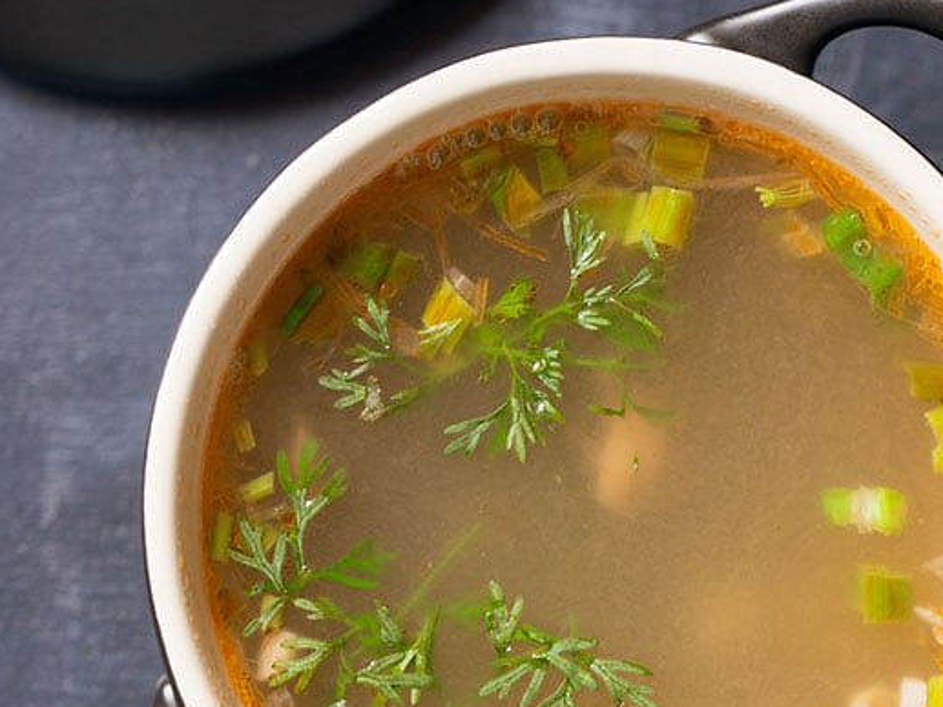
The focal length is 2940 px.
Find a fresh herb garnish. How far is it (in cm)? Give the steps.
Pixel: (513, 347)
Edges: (338, 409), (663, 292)
Size in pixels = √((663 - 338)² + (409 - 292)²) = 345 px
True size ≈ 3.9 cm
Distance = focal length · true size / size in pixels = 2940 · 3.9 / 345 = 33.2 cm
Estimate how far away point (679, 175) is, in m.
0.34
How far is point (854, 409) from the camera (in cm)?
33.4
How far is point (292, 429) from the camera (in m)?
0.33
